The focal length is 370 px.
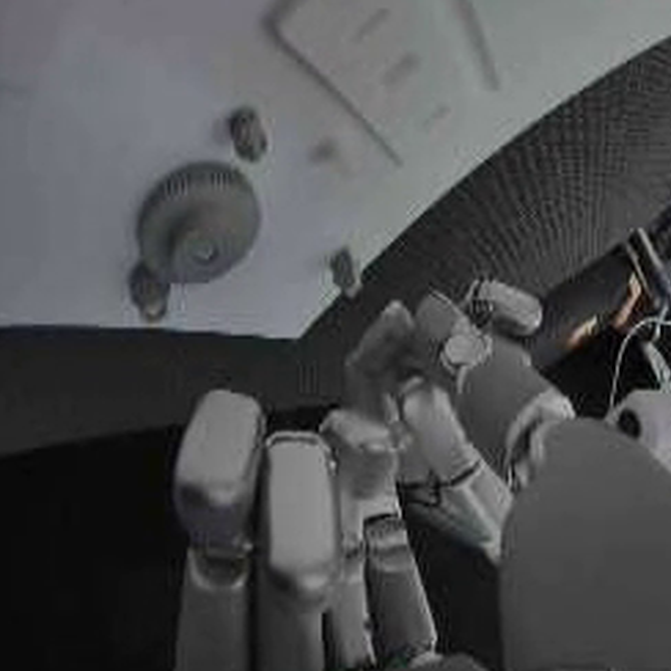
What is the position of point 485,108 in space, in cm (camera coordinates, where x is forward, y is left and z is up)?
(20.3, -8.2, 11.4)

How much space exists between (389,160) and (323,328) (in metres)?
0.172

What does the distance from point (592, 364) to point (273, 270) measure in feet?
8.752

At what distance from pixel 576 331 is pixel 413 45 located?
170.1 centimetres

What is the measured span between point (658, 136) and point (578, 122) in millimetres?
143

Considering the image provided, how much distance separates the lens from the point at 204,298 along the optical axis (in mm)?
244

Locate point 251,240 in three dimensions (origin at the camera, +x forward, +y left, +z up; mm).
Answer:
(199, 45, 41)

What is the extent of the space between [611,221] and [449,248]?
0.295 meters

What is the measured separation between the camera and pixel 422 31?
0.486ft

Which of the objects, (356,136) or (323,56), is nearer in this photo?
(323,56)

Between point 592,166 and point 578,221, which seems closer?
point 592,166

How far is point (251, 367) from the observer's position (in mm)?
359

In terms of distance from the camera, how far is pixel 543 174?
29.1cm

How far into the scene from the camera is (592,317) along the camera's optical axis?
1329 mm

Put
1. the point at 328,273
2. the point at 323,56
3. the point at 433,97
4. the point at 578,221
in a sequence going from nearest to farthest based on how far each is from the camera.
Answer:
the point at 323,56
the point at 433,97
the point at 328,273
the point at 578,221

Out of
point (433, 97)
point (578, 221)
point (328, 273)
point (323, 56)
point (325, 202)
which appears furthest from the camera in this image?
point (578, 221)

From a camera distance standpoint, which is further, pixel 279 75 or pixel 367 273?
pixel 367 273

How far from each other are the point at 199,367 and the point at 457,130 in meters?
0.242

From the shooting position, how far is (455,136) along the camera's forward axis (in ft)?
0.704

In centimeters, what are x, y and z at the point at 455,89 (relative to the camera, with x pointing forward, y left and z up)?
(18.3, -5.7, 10.9)

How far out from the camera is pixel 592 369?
219.0 cm

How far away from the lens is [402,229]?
0.282 m

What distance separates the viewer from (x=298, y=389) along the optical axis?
1.515 feet
